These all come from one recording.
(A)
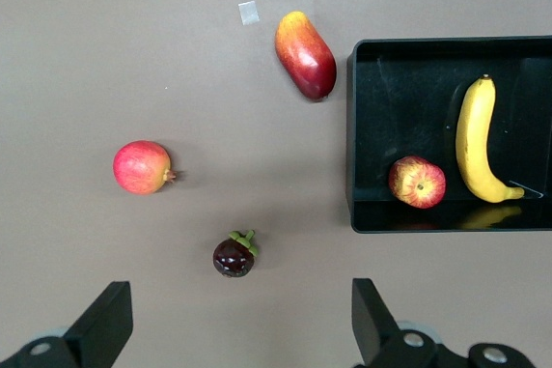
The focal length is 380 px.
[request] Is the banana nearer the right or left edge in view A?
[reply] right
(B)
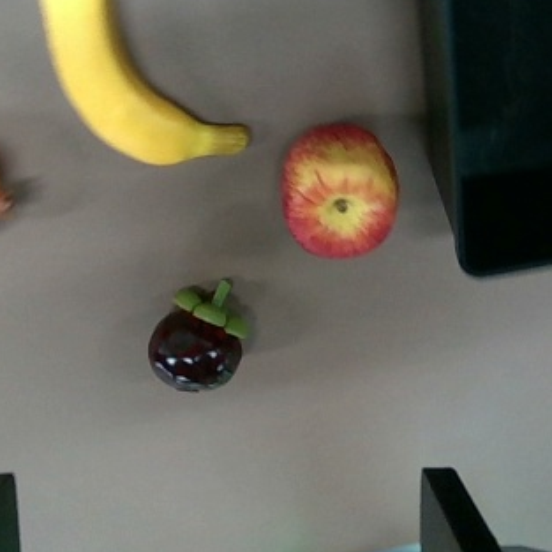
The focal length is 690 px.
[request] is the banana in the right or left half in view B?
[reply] left
